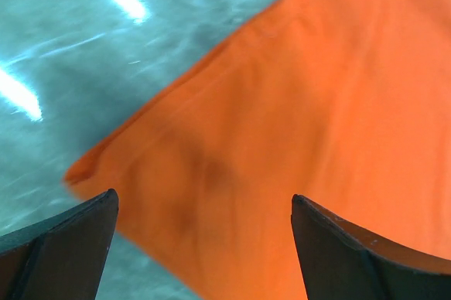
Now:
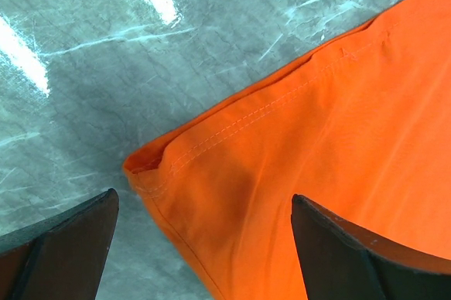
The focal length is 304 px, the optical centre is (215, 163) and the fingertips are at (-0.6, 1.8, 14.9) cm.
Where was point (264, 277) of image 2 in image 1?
[235, 261]
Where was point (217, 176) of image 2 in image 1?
[162, 172]
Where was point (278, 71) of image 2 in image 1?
[199, 61]
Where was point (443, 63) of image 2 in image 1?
[368, 25]
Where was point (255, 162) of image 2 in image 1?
[197, 153]
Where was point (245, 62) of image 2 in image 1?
[164, 57]
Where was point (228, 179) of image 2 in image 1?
[174, 173]
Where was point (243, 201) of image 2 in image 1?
[193, 192]
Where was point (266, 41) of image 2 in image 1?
[179, 33]
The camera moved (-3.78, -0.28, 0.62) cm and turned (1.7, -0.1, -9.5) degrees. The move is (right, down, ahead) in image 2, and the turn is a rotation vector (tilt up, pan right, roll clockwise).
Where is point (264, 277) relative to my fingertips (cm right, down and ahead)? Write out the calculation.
Match in image 1: (235, 261)
Lens distortion: small
With the camera's turn undone = (235, 261) rotated by (-1.7, 0.1, 9.5) degrees = (218, 273)
Parallax in x = 218 - 264 = -46 px
Pixels from centre = 218 - 215 = 3 px
Depth = (focal length * move right - pixels from centre * move ahead) / parallax = (304 * (-3.78) - 3 * 0.62) / (-46) = (-1149.12 - 1.86) / (-46) = -1150.98 / (-46) = 25.0 cm
Right of the camera = (x - centre x) * depth / focal length = (264 - 215) * 25.0 / 304 = 4.0 cm
Down from the camera = (y - centre y) * depth / focal length = (277 - 163) * 25.0 / 304 = 9.4 cm
Offset = (right, down, depth) - fingertips = (4.0, 9.4, 25.0) - (-0.6, 1.8, 14.9) = (4.6, 7.6, 10.1) cm
Between the fingers? no
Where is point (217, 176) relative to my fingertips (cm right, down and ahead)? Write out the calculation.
Match in image 1: (162, 172)
Lens distortion: small
With the camera's turn undone = (162, 172) rotated by (-1.7, 0.1, 9.5) degrees = (161, 172)
Parallax in x = 161 - 217 = -56 px
Pixels from centre = 161 - 215 = -54 px
Depth = (focal length * move right - pixels from centre * move ahead) / parallax = (304 * (-3.78) - (-54) * 0.62) / (-56) = (-1149.12 - (-33.48)) / (-56) = -1115.64 / (-56) = 19.9 cm
Right of the camera = (x - centre x) * depth / focal length = (217 - 215) * 19.9 / 304 = 0.1 cm
Down from the camera = (y - centre y) * depth / focal length = (176 - 163) * 19.9 / 304 = 0.9 cm
Offset = (right, down, depth) - fingertips = (0.1, 0.9, 19.9) - (-0.6, 1.8, 14.9) = (0.7, -0.9, 5.0) cm
Between the fingers? no
